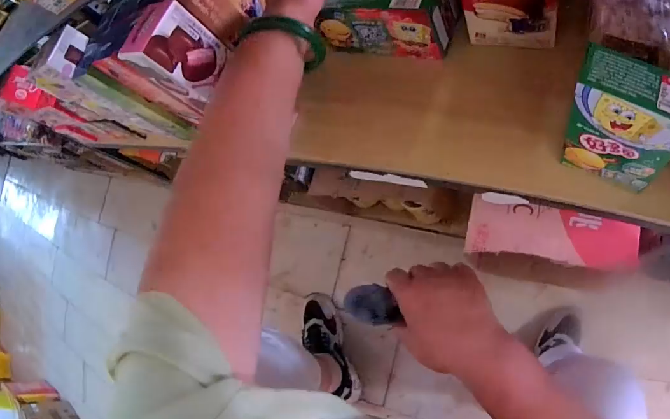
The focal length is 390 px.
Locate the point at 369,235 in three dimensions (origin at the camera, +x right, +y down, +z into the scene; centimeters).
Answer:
(8.3, 6.3, 94.3)

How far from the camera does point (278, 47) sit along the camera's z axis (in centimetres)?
30.7

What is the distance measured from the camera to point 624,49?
211 mm

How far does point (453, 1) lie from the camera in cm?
40.0

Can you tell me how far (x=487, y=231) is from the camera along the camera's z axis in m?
0.489

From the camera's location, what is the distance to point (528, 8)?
0.327 metres

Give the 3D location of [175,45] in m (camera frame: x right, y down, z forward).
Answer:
(-0.149, -0.145, 0.309)

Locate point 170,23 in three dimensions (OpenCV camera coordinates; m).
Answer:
(-0.151, -0.159, 0.292)

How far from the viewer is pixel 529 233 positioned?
1.511 ft

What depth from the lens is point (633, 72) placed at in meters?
0.194

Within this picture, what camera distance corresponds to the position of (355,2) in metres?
0.392

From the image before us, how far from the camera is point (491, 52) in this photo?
402 millimetres
